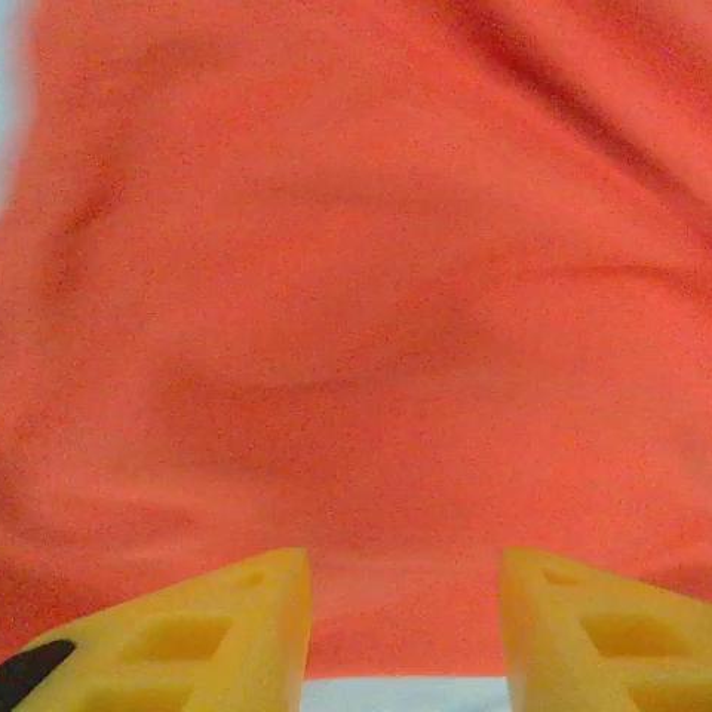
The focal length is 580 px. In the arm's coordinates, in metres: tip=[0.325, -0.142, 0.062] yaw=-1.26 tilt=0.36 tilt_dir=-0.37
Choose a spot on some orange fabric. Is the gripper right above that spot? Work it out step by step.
Orange fabric: at (402, 289)
Spot straight below the gripper: (358, 479)
Offset right in the picture ≈ 0.010 m
Offset up in the picture ≈ 0.043 m
Picture right, in the arm's axes = (cos(yaw), sin(yaw)) = (cos(-1.26), sin(-1.26)) = (0.306, -0.952)
Picture up, in the arm's axes = (-sin(yaw), cos(yaw)) = (0.952, 0.306)
Move = offset right × picture right + offset up × picture up = 0.010 × (0.306, -0.952) + 0.043 × (0.952, 0.306) = (0.044, 0.004) m
Target = tip + move = (0.325, -0.142) + (0.044, 0.004) = (0.369, -0.138) m
Length of the move = √(0.044² + 0.004²) = 0.044 m
Lined up (within 0.02 m)? 0.044 ≥ 0.02, so no
